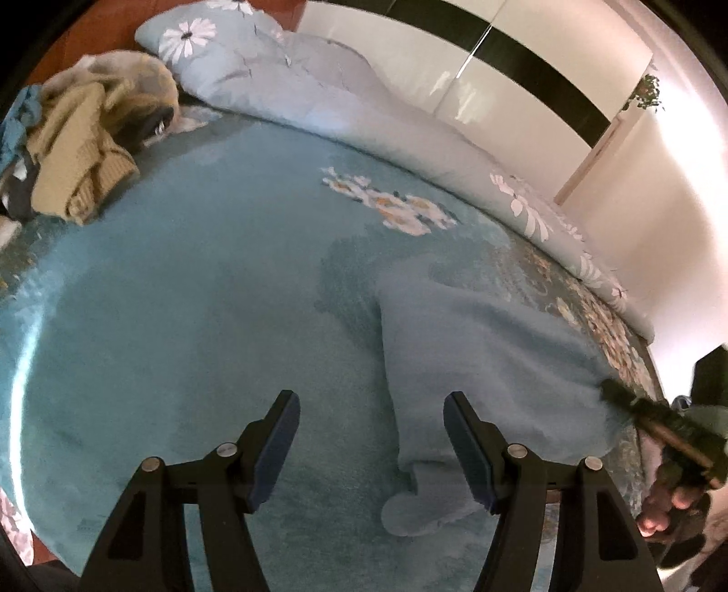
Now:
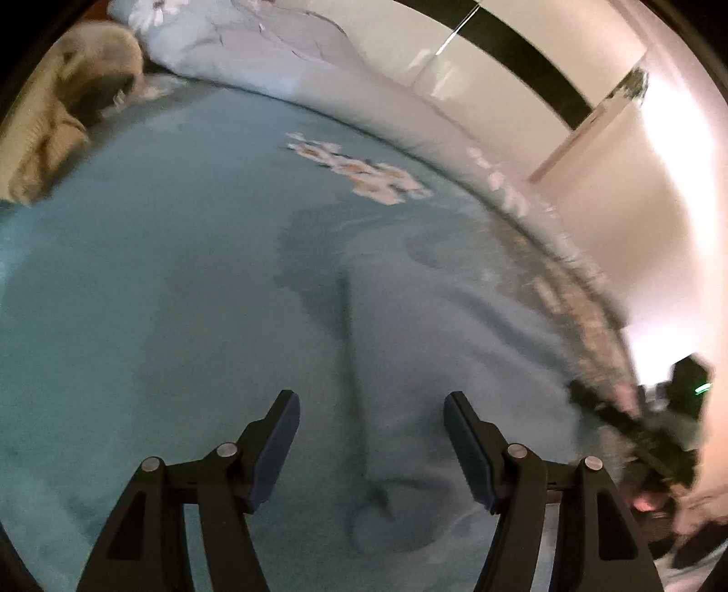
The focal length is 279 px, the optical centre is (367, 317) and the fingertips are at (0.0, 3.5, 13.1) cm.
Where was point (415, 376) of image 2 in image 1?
[441, 384]
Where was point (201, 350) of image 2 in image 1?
[245, 363]
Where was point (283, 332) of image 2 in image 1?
[321, 349]
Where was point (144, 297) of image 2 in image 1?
[192, 315]
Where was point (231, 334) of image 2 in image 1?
[274, 350]
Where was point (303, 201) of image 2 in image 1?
[336, 232]
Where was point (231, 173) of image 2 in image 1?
[272, 207]
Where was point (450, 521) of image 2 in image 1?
[465, 513]
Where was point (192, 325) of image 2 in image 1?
[237, 342]
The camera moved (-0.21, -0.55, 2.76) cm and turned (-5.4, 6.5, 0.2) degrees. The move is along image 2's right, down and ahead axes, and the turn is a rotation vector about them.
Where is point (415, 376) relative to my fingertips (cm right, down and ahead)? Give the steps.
In image 1: (441, 384)
Lens distortion: too large to triangulate
Depth ≈ 14.5 cm
Right of the camera = (x − centre x) × depth ÷ focal length = (415 − 367) × 14.5 ÷ 279 = 2.5 cm
Down from the camera = (y − centre y) × depth ÷ focal length = (376 − 317) × 14.5 ÷ 279 = 3.1 cm
Offset = (right, down, depth) − fingertips = (2.5, 3.1, 14.5) − (0.0, 3.5, 13.1) = (2.5, -0.4, 1.4) cm
Between the fingers? maybe
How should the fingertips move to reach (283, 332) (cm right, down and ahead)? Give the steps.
In image 1: (321, 349)
Lens distortion: small
With the camera's turn undone = (321, 349) rotated by (5.4, -6.5, -0.2) degrees = (288, 323)
Disparity in y = 323 − 332 = -9 px, too small to triangulate
Depth ≈ 16.9 cm
Right of the camera = (x − centre x) × depth ÷ focal length = (283 − 367) × 16.9 ÷ 279 = -5.1 cm
Down from the camera = (y − centre y) × depth ÷ focal length = (332 − 317) × 16.9 ÷ 279 = 0.9 cm
Offset = (right, down, depth) − fingertips = (-5.1, 0.9, 16.9) − (0.0, 3.5, 13.1) = (-5.1, -2.6, 3.8) cm
Between the fingers? no
